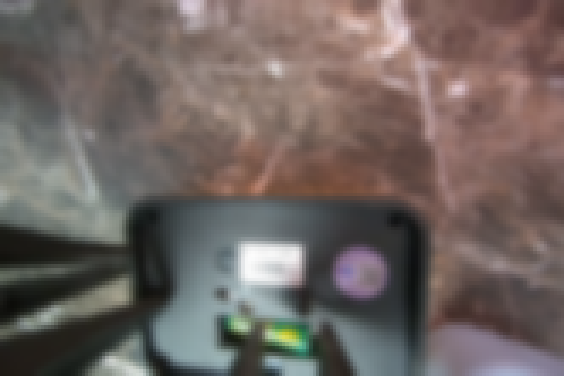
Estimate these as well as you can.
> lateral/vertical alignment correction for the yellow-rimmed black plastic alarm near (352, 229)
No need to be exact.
right: 3 centimetres, then up: 3 centimetres
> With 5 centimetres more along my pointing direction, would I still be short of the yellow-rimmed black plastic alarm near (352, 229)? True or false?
false
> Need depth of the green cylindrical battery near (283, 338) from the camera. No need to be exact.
about 11 centimetres
